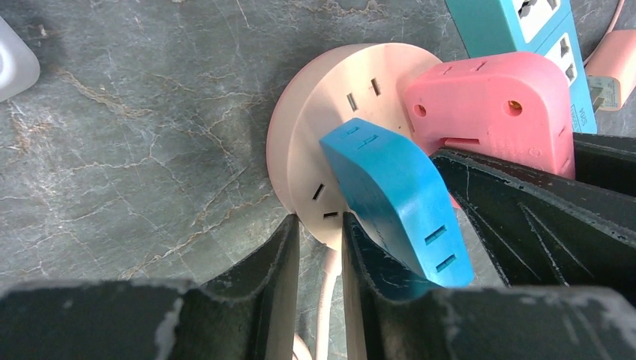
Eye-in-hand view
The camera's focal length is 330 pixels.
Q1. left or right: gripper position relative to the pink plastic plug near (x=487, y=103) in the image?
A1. left

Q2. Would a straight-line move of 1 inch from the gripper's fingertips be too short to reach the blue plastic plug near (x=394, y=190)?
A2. yes

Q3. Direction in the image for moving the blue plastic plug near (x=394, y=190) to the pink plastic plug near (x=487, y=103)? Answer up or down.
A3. up

